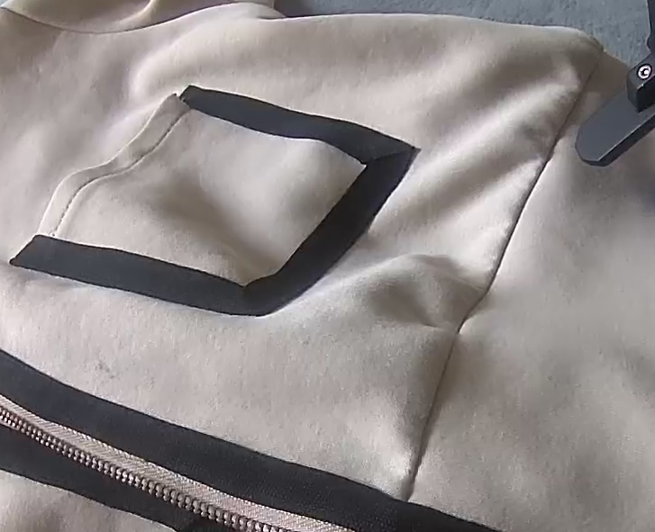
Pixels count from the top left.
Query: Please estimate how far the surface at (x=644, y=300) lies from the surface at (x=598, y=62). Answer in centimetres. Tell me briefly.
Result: About 12.1 centimeters, straight-line.
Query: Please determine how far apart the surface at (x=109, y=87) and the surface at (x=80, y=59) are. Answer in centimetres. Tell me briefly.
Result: Close to 3.3 centimeters.
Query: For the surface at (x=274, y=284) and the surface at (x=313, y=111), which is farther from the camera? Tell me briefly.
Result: The surface at (x=313, y=111).
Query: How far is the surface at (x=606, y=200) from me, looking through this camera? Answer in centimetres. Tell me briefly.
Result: 21.2 centimeters.
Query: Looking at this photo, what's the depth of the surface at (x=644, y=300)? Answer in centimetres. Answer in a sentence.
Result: That's 18.4 centimeters.
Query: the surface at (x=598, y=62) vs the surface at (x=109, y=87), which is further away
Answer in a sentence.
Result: That's the surface at (x=109, y=87).
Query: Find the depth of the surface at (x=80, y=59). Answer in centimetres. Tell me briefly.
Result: About 32.5 centimeters from the camera.
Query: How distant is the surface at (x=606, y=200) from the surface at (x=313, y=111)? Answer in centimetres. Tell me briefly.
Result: Straight line: 12.2 centimeters.
